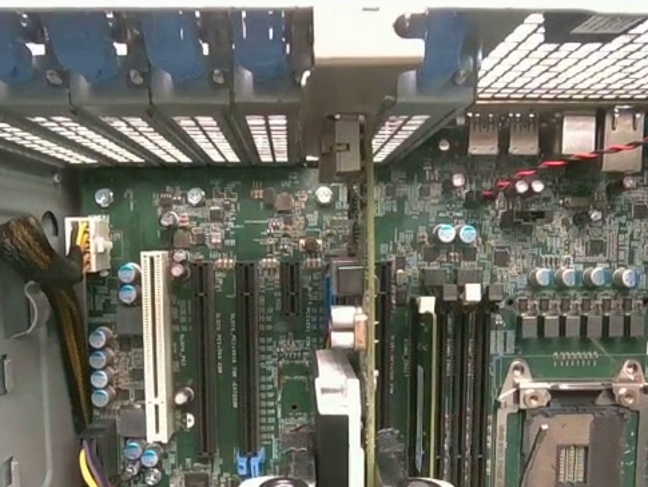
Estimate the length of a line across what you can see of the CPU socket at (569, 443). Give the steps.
Physical size ≈ 7.6 cm
Endpoints: (495, 440), (647, 447)
Size in pixels = √((647 - 495)² + (447 - 440)²) = 152 px
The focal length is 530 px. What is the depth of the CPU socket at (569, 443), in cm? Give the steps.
Distance from the camera = focal length × physical size / size in pixels = 530 × 7.6 / 152 = 26.5 cm
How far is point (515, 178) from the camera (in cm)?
21.3
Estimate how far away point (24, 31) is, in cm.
12.2
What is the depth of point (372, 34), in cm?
9.5
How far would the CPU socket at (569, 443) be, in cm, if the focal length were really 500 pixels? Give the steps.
Distance from the camera = focal length × physical size / size in pixels = 500 × 7.6 / 152 = 25.0 cm
